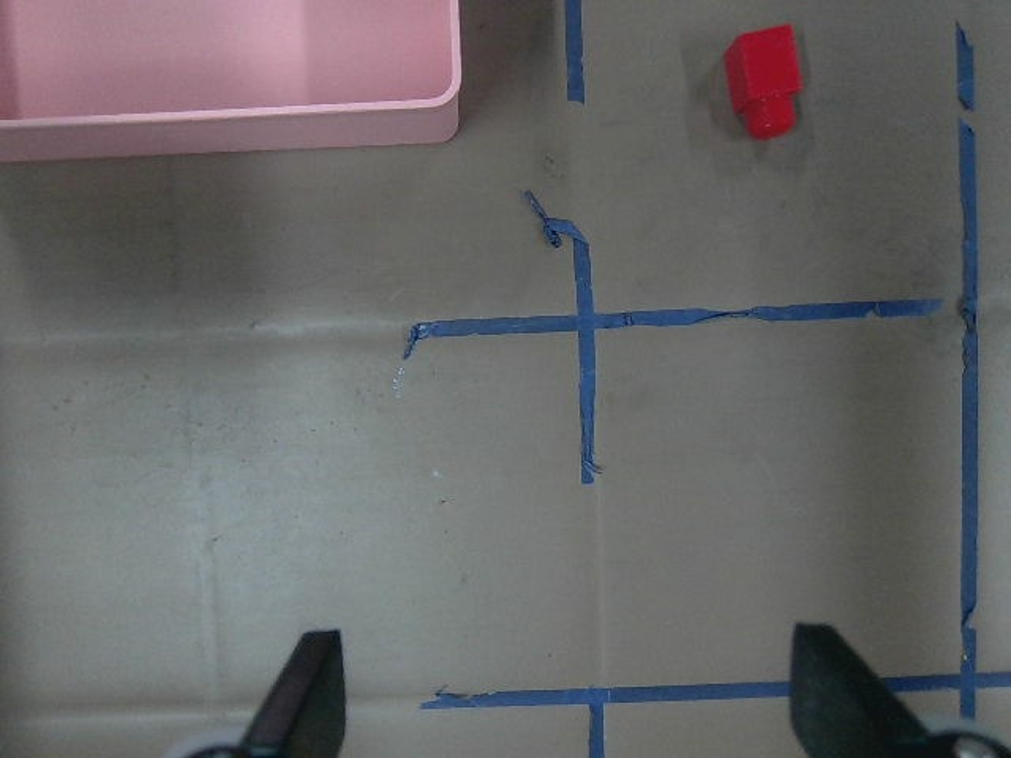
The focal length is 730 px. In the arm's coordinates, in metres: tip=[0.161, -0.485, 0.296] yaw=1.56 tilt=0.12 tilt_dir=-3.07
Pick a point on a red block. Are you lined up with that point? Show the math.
Red block: pixel (763, 67)
Spot straight below the gripper: (535, 472)
Error right in the picture ≈ 0.135 m
Error up in the picture ≈ 0.231 m
Picture right, in the arm's axes = (cos(yaw), sin(yaw)) = (cos(1.56), sin(1.56)) = (0.011, 1.000)
Picture up, in the arm's axes = (-sin(yaw), cos(yaw)) = (-1.000, 0.011)
Move = error right × picture right + error up × picture up = 0.135 × (0.011, 1.000) + 0.231 × (-1.000, 0.011) = (-0.230, 0.138) m
Target = tip + move = (0.161, -0.485) + (-0.230, 0.138) = (-0.069, -0.347) m
Distance to move = √((-0.230)² + 0.138²) = 0.268 m
Lined up (within 0.02 m)? 0.268 ≥ 0.02, so no
